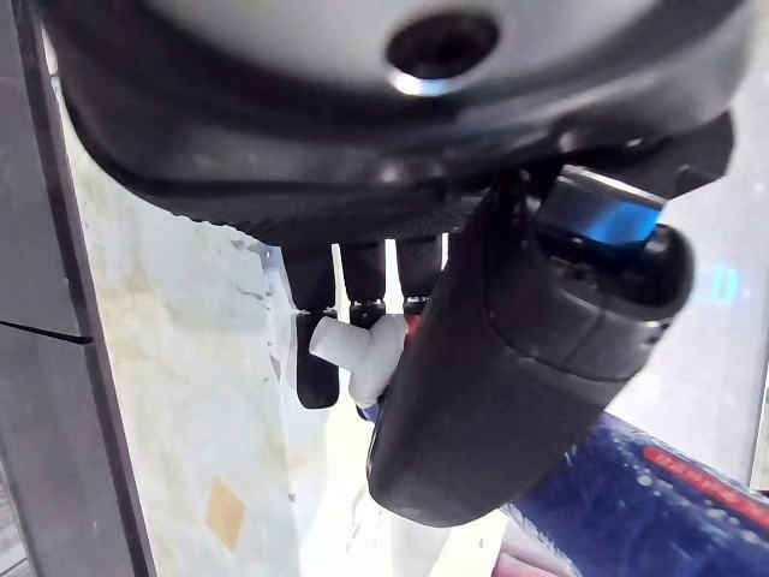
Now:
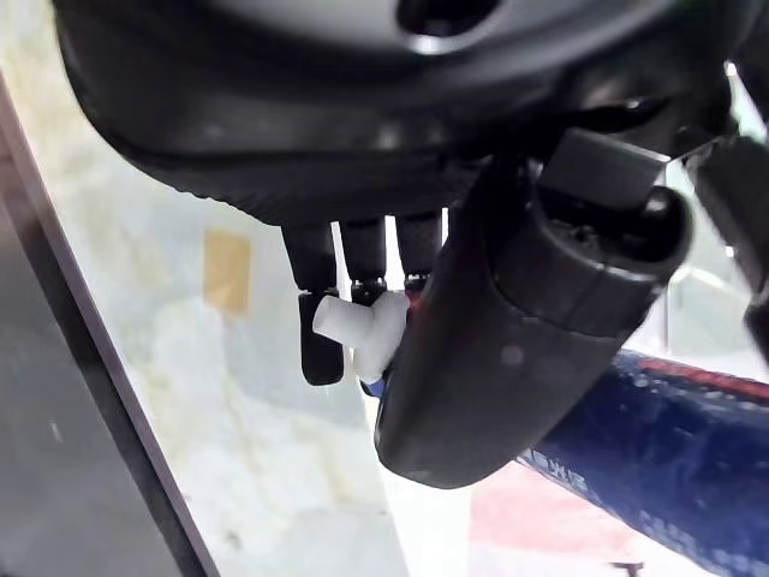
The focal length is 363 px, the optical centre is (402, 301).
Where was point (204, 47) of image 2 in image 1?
on the gripper
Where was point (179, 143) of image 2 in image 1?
on the gripper
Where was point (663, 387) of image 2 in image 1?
on the gripper
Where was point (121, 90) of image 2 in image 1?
on the gripper
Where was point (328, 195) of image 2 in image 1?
on the gripper
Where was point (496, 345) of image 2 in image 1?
on the gripper
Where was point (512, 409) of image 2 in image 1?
on the gripper
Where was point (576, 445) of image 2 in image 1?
on the gripper
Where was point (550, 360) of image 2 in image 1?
on the gripper
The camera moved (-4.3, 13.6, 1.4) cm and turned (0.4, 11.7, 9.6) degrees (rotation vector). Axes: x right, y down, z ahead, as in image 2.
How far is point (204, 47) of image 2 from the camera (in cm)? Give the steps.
Match in image 1: it moves with the camera, so can't triangulate
Depth by eye ~ 4.1 cm
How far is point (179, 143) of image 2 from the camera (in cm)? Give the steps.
Match in image 1: it moves with the camera, so can't triangulate
Depth by eye ~ 5.4 cm
